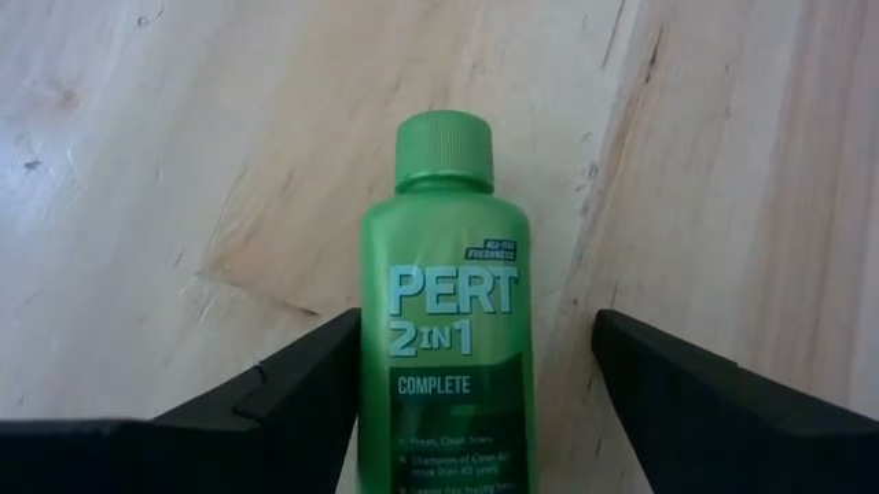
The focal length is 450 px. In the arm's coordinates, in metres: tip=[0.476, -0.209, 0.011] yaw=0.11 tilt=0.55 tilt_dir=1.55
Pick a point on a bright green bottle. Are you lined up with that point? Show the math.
Bright green bottle: pixel (447, 439)
Where the gripper would land: (484, 328)
Gap right in the image ≈ -0.011 m
Gap up in the image ≈ -0.020 m
Image right, in the arm's axes = (cos(yaw), sin(yaw)) = (cos(0.11), sin(0.11)) = (0.994, 0.110)
Image up, in the arm's axes = (-sin(yaw), cos(yaw)) = (-0.110, 0.994)
Move = gap right × image right + gap up × image up = -0.011 × (0.994, 0.110) + (-0.020) × (-0.110, 0.994) = (-0.009, -0.021) m
Goal = tip + move = (0.476, -0.209) + (-0.009, -0.021) = (0.467, -0.230) m
Length of the move = √((-0.009)² + (-0.021)²) = 0.023 m
Lined up (within 0.02 m)? 0.023 ≥ 0.02, so no
